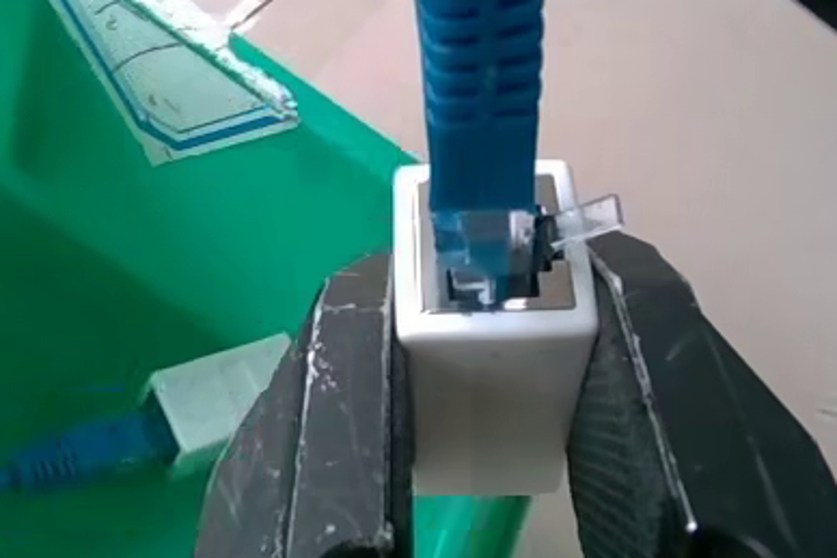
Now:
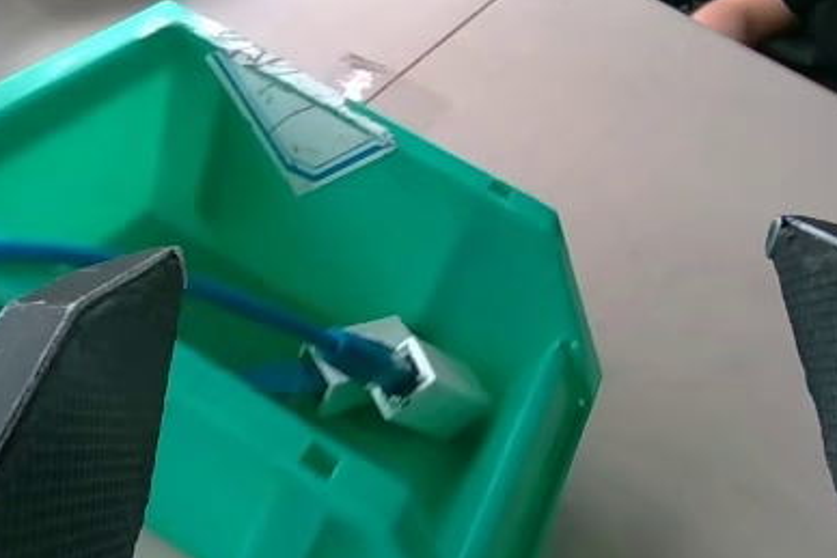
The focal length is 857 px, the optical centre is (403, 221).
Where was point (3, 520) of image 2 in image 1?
on the gripper
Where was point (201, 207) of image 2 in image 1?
[17, 157]
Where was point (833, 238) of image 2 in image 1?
on the gripper
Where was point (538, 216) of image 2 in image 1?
hidden
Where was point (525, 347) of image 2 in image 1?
hidden
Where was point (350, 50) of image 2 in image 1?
out of view
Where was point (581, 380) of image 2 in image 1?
hidden
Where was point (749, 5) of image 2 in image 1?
out of view
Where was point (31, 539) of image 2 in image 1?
on the gripper
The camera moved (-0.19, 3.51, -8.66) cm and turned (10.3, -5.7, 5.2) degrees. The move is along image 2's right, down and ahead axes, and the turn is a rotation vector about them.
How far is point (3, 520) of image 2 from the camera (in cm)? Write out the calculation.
Same point in image 1: it moves with the camera, so can't triangulate
Depth ~ 6.1 cm
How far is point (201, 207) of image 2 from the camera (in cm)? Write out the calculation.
Same point in image 1: (17, 157)
Lens distortion: small
Without the rotation = (17, 157) rotated by (-10.3, 5.7, -5.2) degrees = (116, 341)
Disparity in y = 341 - 207 = 134 px
Pixels from centre = 341 - 221 = 120 px
Depth = (focal length * move down - pixels from centre * move ahead) / disparity = (857 * 3.51 - 120 * (-8.66)) / 134 = (3008.07 - (-1039.2)) / 134 = 4047.27 / 134 = 30.2 cm
